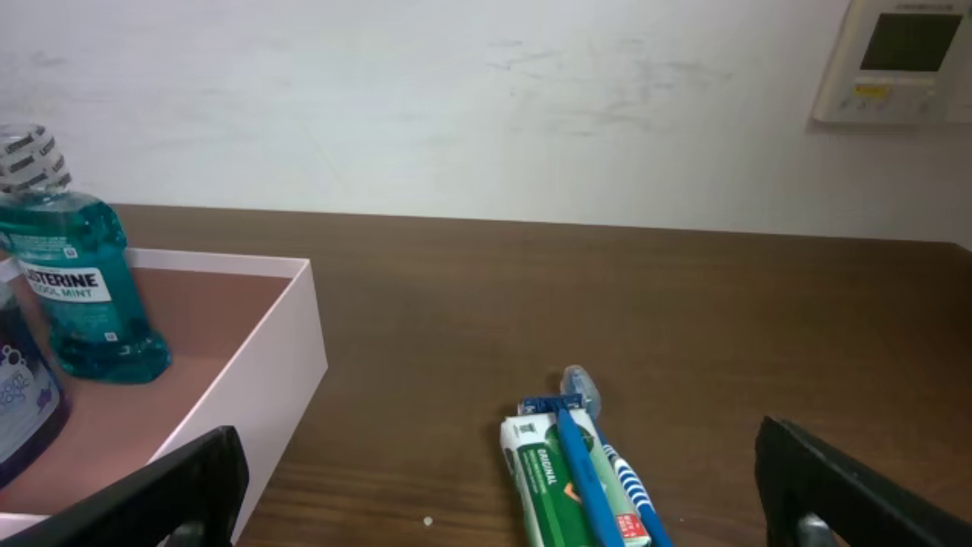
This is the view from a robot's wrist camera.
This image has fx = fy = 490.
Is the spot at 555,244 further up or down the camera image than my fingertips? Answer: Up
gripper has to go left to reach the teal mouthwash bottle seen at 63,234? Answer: Yes
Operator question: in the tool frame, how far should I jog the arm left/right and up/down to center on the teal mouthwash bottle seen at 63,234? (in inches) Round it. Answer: 10 in left, 1 in down
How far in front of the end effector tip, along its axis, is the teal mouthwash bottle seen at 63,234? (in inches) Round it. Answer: Around 8 in
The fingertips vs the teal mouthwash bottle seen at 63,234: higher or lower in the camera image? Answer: Lower
